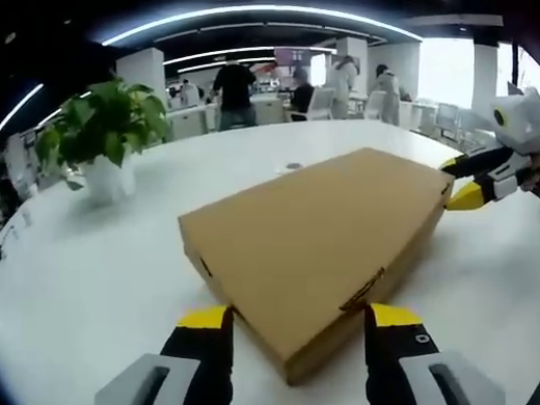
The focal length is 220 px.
Along the camera's viewing axis, the spot at <357, 156> is 27.0 cm out.
The distance from the camera to the spot at <270, 282> is 11.5 cm.
The depth of the spot at <412, 99> exceeds that of the flat brown cardboard shoe box at pixel <313, 239> by 388.3 cm.
